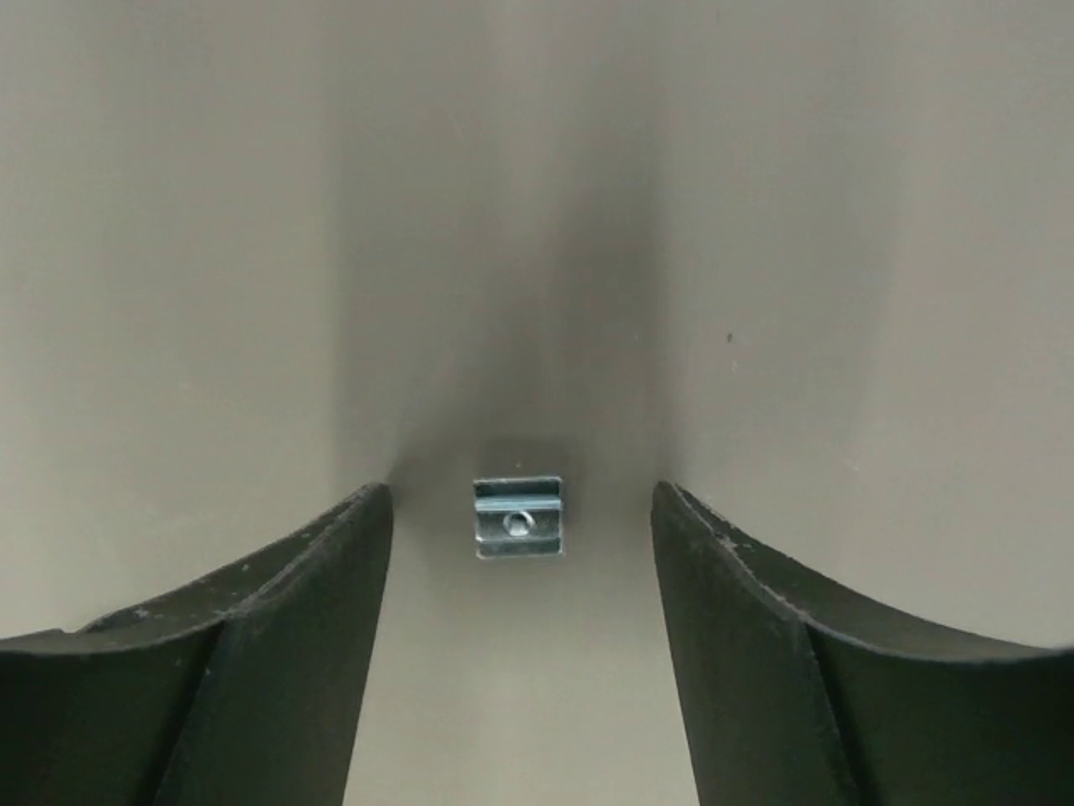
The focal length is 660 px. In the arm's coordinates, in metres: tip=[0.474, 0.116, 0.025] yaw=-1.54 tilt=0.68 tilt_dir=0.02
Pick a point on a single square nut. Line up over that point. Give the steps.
Single square nut: pixel (517, 516)
Spot straight below the gripper: (520, 497)
Offset right in the picture ~ -0.001 m
Offset up in the picture ~ -0.004 m
Picture right, in the arm's axes = (cos(yaw), sin(yaw)) = (cos(-1.54), sin(-1.54)) = (0.031, -1.000)
Picture up, in the arm's axes = (-sin(yaw), cos(yaw)) = (1.000, 0.031)
Move = offset right * picture right + offset up * picture up = -0.001 * (0.031, -1.000) + (-0.004) * (1.000, 0.031) = (-0.004, 0.001) m
New position = tip + move = (0.474, 0.116) + (-0.004, 0.001) = (0.470, 0.117) m
Distance to move = sqrt((-0.004)**2 + 0.001**2) = 0.004 m
Lined up to begin with (within 0.02 m)? 0.004 < 0.02, so yes
